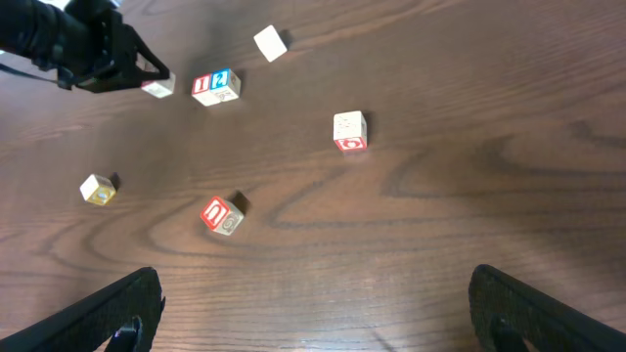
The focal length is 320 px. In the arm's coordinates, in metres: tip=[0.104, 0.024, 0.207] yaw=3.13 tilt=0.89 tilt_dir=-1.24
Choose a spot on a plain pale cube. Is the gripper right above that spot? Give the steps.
Plain pale cube: pixel (270, 44)
Spot straight below the gripper: (403, 301)
Gap right in the image: about -0.141 m
Gap up in the image: about 0.323 m
Image right, in the arm's axes = (cos(yaw), sin(yaw)) = (cos(3.13), sin(3.13)) = (-1.000, 0.012)
Image up, in the arm's axes = (-sin(yaw), cos(yaw)) = (-0.012, -1.000)
Move = gap right * image right + gap up * image up = -0.141 * (-1.000, 0.012) + 0.323 * (-0.012, -1.000) = (0.137, -0.325) m
Goal = tip + move = (0.104, 0.024) + (0.137, -0.325) = (0.241, -0.301) m
Length of the move = sqrt(0.137^2 + (-0.325)^2) = 0.353 m
Lined up (within 0.02 m)? 0.353 >= 0.02, so no
